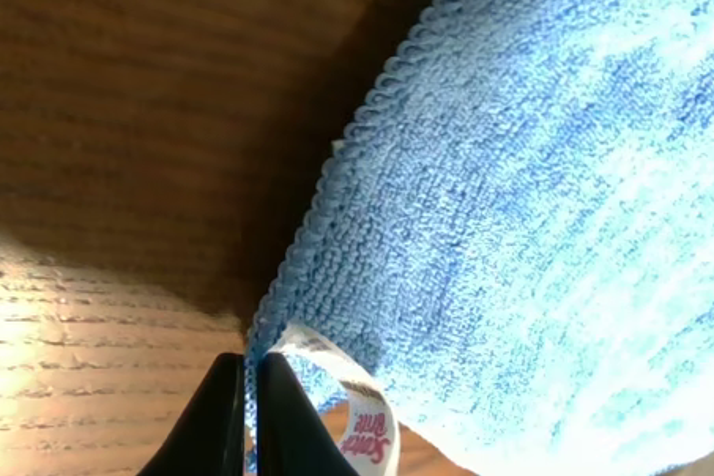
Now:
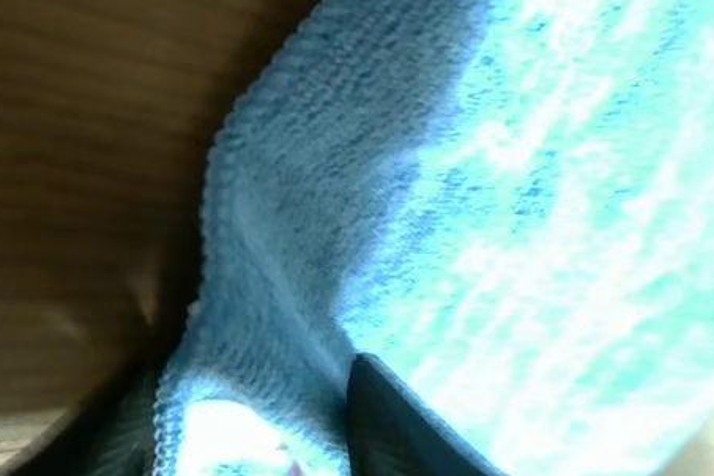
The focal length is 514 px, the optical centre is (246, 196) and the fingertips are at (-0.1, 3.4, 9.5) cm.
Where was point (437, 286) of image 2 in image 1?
[582, 185]
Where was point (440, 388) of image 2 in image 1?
[561, 296]
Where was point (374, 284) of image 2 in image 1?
[527, 172]
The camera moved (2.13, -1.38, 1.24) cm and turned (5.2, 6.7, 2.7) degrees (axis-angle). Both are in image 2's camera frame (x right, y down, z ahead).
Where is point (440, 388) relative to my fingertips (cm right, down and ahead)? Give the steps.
In image 1: (561, 296)
Lens distortion: small
Corrected for the turn = (561, 296) rotated by (-5.2, -6.7, -2.7) degrees = (494, 324)
Disparity in y = 324 - 388 = -64 px
Pixels from centre = 324 - 196 = 128 px
Depth = (focal length * move down - pixels from centre * move ahead) / disparity = (514 * (-1.38) - 128 * 1.24) / (-64) = (-709.32 - 158.72) / (-64) = -868.04 / (-64) = 13.6 cm
Right of the camera = (x - centre x) * depth / focal length = (440 - 246) * 13.6 / 514 = 5.1 cm
Down from the camera = (y - centre y) * depth / focal length = (388 - 196) * 13.6 / 514 = 5.1 cm
Offset = (right, down, depth) - fingertips = (5.1, 5.1, 13.6) - (-0.1, 3.4, 9.5) = (5.2, 1.7, 4.1) cm
Between the fingers? no
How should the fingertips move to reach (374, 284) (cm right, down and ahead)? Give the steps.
In image 1: (527, 172)
Lens distortion: small
Corrected for the turn = (527, 172) rotated by (-5.2, -6.7, -2.7) degrees = (453, 208)
Disparity in x = 453 - 374 = 79 px
Pixels from centre = 453 - 246 = 207 px
Depth = (focal length * move right - pixels from centre * move ahead) / disparity = (514 * 2.13 - 207 * 1.24) / 79 = (1094.82 - 256.68) / 79 = 838.14 / 79 = 10.6 cm
Right of the camera = (x - centre x) * depth / focal length = (374 - 246) * 10.6 / 514 = 2.6 cm
Down from the camera = (y - centre y) * depth / focal length = (284 - 196) * 10.6 / 514 = 1.8 cm
Offset = (right, down, depth) - fingertips = (2.6, 1.8, 10.6) - (-0.1, 3.4, 9.5) = (2.7, -1.6, 1.1) cm
Between the fingers? no
